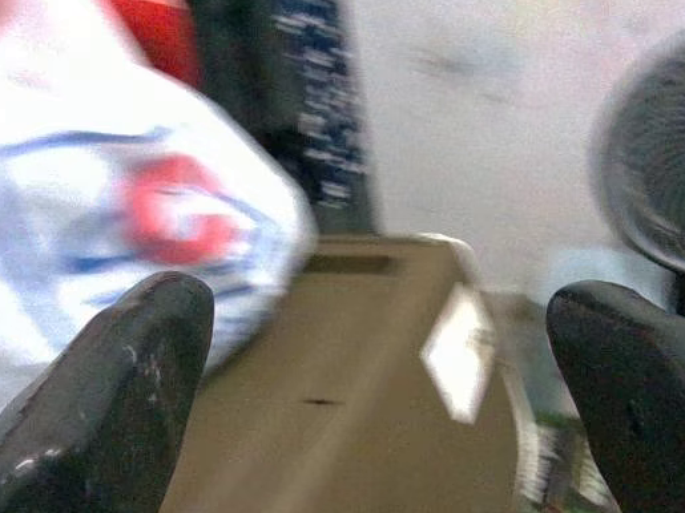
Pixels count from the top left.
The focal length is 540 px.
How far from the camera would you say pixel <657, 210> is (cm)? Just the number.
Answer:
59.8
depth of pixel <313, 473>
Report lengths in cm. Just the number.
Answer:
24.2
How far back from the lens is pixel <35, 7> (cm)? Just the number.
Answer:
32.3
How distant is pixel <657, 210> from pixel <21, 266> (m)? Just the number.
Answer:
0.612
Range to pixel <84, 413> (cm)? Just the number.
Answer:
5.9
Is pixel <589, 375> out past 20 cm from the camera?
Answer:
no
